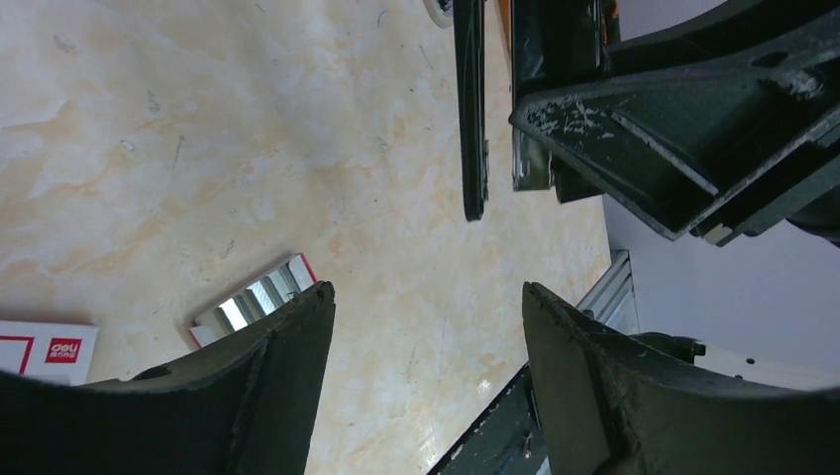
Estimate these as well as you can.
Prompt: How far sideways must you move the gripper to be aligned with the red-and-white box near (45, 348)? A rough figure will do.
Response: It's 15 cm left.

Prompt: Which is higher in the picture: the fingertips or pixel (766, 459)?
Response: The fingertips are higher in the picture.

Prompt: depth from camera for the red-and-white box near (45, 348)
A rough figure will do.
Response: The camera is 17 cm from the red-and-white box near (45, 348).

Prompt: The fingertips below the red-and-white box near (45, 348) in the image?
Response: No.

